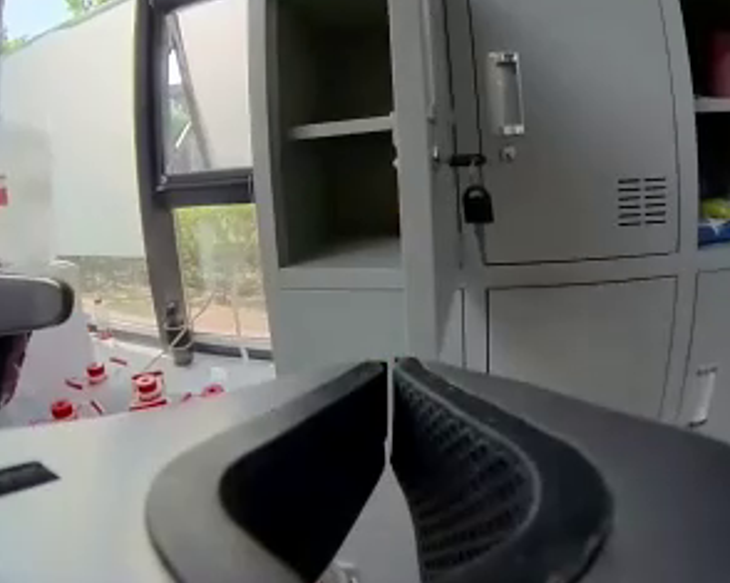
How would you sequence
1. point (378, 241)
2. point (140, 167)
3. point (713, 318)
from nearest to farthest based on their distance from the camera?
point (713, 318)
point (378, 241)
point (140, 167)

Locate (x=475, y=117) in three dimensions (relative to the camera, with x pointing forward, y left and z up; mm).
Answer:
(428, -142, 216)

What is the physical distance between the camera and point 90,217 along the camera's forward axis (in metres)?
1.609

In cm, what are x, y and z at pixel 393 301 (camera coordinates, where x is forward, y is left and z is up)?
(51.9, -3.8, -1.4)

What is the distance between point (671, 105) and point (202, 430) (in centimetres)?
56.8

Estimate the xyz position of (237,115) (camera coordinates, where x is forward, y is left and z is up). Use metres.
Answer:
(1.255, 0.490, 0.633)

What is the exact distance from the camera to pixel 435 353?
25.2 centimetres

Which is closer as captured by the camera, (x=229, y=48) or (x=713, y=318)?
(x=713, y=318)

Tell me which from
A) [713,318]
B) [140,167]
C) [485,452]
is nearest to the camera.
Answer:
[485,452]

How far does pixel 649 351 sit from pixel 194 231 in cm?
149.1

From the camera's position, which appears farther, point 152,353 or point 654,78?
point 152,353

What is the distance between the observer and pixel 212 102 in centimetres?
126.8

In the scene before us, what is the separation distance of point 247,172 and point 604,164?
46.30 inches

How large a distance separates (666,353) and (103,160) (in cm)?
205.0

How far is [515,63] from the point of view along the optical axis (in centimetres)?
39.0

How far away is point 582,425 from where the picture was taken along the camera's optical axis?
7.5cm

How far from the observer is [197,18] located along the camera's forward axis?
1.174 meters

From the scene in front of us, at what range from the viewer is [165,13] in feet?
3.902

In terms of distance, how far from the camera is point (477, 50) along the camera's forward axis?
1.303 feet

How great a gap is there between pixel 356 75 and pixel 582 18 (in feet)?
1.548

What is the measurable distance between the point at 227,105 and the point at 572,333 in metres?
1.345

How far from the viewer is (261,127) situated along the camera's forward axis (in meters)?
0.492

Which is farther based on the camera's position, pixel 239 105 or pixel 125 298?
pixel 125 298
